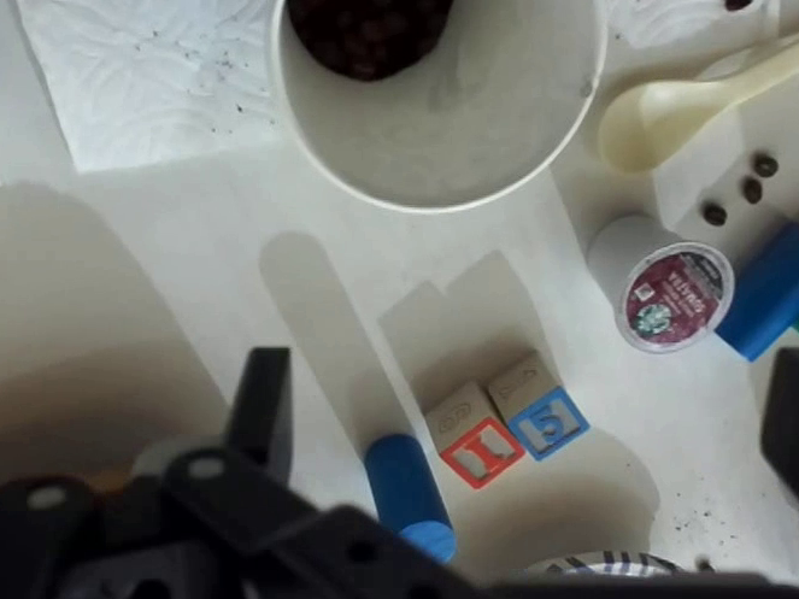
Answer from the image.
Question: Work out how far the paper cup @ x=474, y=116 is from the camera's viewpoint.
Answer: Close to 275 millimetres.

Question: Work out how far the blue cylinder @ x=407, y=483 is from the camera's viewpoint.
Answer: Close to 384 millimetres.

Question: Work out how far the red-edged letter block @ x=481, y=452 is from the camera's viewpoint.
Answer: Close to 390 millimetres.

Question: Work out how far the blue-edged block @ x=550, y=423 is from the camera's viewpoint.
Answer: Close to 389 millimetres.

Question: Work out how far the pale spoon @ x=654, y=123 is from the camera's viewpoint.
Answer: Close to 362 millimetres.

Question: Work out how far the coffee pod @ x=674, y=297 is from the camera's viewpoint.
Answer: Close to 349 millimetres.

